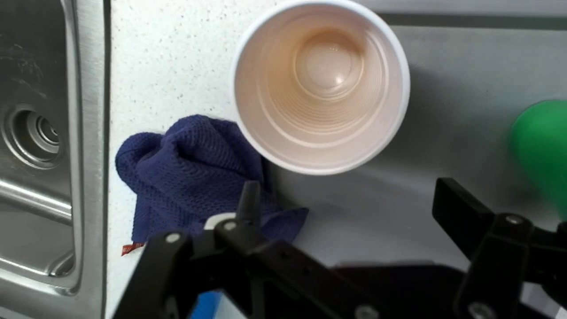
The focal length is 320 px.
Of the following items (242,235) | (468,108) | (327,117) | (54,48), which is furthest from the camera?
(54,48)

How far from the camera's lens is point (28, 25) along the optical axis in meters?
0.450

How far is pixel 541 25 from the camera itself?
234 millimetres

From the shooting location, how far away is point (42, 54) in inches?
18.31

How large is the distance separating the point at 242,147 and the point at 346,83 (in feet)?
0.351

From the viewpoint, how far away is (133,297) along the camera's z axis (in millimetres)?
81

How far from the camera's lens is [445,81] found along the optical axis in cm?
26.4

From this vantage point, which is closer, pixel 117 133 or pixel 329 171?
pixel 329 171

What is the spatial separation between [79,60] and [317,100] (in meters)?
0.237

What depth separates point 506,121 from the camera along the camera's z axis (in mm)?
268

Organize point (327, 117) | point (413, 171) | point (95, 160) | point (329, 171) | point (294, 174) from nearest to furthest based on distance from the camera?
point (329, 171) → point (327, 117) → point (413, 171) → point (294, 174) → point (95, 160)

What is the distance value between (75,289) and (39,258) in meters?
0.084

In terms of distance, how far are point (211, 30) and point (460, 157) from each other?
247 millimetres

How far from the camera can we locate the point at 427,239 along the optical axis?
0.325 meters

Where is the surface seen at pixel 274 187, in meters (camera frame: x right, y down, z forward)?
(-0.012, 0.033, 0.332)

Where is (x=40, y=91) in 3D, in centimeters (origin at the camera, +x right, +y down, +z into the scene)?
(-37.5, -9.8, 49.4)

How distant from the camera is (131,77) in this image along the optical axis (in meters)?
0.314

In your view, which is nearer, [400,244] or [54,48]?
[400,244]

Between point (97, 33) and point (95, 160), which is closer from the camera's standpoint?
point (97, 33)

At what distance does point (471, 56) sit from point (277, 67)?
0.152 m

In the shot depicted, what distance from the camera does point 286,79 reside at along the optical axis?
25.4 cm

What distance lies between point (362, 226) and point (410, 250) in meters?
0.056

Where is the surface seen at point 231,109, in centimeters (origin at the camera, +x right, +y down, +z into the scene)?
(-5.3, -4.4, 30.9)
